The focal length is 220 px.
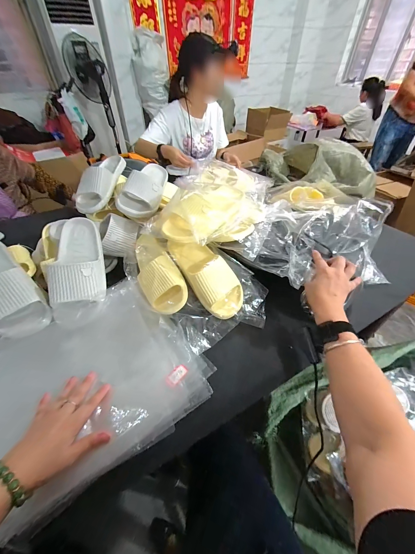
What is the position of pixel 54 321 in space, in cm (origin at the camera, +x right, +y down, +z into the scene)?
(-32.9, 9.5, 48.3)

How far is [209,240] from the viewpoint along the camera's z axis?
507 mm

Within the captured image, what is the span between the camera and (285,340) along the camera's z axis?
496mm

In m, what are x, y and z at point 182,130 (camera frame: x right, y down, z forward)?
(-0.131, -0.761, 1.167)

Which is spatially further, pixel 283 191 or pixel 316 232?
pixel 283 191

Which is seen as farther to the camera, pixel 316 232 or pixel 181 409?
pixel 316 232

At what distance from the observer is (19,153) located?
195.2cm

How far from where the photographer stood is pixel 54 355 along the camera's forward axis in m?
0.463

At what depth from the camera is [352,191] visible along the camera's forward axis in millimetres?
993

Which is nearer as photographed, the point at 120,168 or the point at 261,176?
the point at 120,168

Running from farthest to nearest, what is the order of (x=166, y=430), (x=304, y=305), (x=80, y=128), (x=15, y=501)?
(x=80, y=128) → (x=304, y=305) → (x=166, y=430) → (x=15, y=501)

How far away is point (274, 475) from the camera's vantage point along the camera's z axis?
0.700 meters

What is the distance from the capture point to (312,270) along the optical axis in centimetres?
46.9

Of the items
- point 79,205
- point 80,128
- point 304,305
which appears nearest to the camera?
point 304,305

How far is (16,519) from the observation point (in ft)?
0.957

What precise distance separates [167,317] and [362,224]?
1.642 feet

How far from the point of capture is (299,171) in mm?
1107

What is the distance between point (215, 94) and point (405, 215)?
1341 millimetres

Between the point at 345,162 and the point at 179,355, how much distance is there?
3.989 feet

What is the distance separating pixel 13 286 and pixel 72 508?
39.9 centimetres

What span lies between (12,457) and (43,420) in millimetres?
55

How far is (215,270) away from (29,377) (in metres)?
0.422

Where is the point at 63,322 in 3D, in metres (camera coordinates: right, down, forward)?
(-0.312, 0.100, 0.487)
